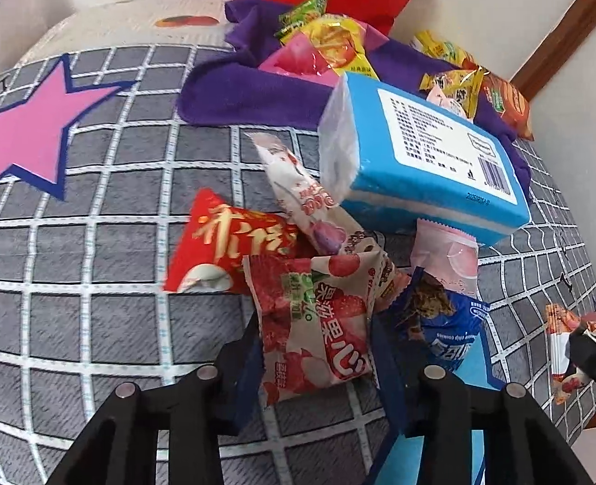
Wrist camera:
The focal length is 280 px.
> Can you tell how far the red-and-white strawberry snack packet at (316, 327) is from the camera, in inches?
Somewhere near 4.4 inches.
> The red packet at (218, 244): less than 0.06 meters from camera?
no
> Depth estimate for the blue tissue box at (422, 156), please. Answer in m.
Its depth is about 0.137 meters.
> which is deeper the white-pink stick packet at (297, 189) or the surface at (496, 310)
the surface at (496, 310)
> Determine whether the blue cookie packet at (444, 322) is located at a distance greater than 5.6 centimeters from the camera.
yes
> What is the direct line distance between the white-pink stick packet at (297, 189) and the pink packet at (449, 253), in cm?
That's roughly 10.0 centimeters.
